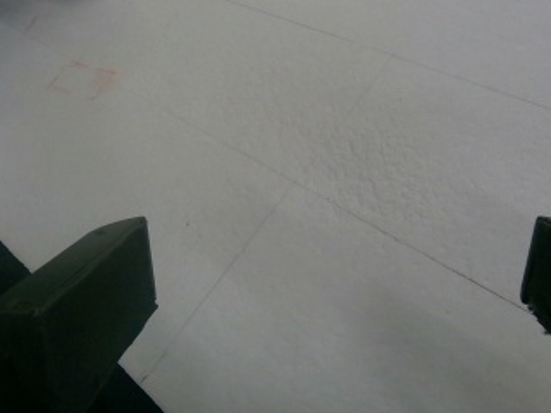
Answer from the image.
How far apart are the spot at pixel 73,174 and the spot at pixel 329,357 in real space, point to point in cm? Leave out the unit. 17.3
Compare the depth of the spot at pixel 76,315 and the spot at pixel 410,317. Which is farther? spot at pixel 410,317
I'd like to know the distance between the spot at pixel 400,302 and the spot at pixel 76,315. Answer in cm. Leave out the unit. 11.8
Can you tell if the spot at pixel 400,302 is closer to the camera than the spot at pixel 278,43? Reply YES or NO. YES
What's the camera depth reading for the spot at pixel 443,179 in cm? Leave out the unit. 16.4
